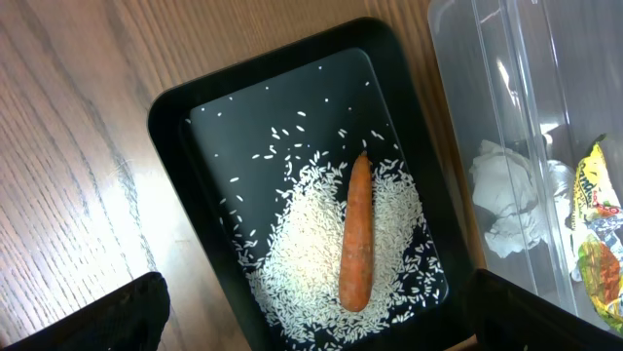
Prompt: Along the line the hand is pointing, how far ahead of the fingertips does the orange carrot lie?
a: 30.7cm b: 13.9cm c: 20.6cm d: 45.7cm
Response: b: 13.9cm

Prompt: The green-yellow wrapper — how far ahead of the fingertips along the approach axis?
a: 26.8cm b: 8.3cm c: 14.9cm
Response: c: 14.9cm

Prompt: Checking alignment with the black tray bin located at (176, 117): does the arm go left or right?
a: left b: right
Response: a: left

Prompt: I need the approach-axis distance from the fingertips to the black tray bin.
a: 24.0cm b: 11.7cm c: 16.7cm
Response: c: 16.7cm

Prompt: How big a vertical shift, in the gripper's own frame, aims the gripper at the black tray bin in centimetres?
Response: Up: 0.6cm.

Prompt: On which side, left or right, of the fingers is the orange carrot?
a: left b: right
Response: b: right

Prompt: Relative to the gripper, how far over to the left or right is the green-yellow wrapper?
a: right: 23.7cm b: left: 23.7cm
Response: a: right: 23.7cm

